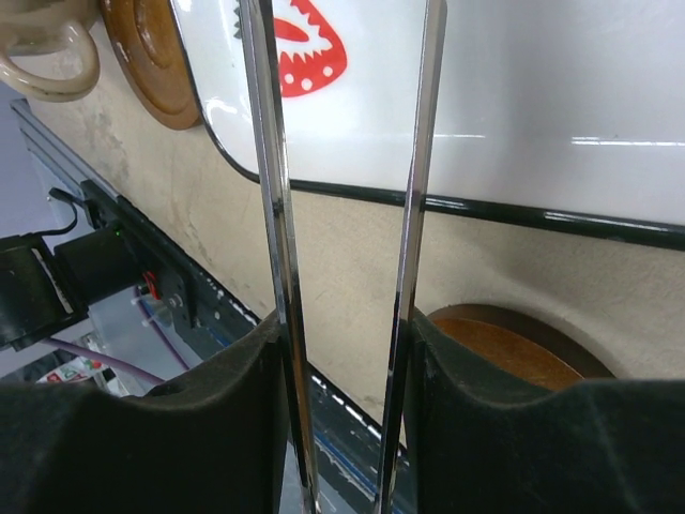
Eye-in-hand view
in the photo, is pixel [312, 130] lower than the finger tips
No
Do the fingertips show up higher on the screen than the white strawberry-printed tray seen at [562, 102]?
No
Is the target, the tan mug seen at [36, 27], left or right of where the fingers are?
Left
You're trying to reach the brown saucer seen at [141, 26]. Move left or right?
Left
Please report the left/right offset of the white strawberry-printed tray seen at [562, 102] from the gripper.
Right by 60 millimetres
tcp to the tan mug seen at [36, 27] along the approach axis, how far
164 millimetres
